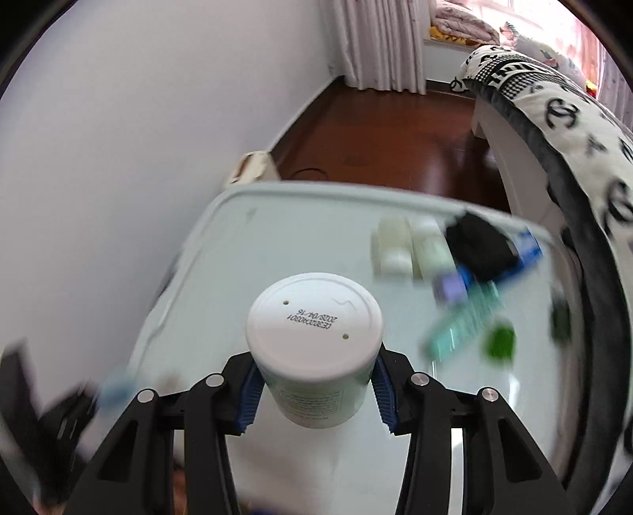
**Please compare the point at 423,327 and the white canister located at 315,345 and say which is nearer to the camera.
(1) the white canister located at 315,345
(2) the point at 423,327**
1

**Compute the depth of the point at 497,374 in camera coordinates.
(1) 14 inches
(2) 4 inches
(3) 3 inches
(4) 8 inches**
4

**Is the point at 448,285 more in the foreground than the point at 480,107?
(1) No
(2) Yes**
2

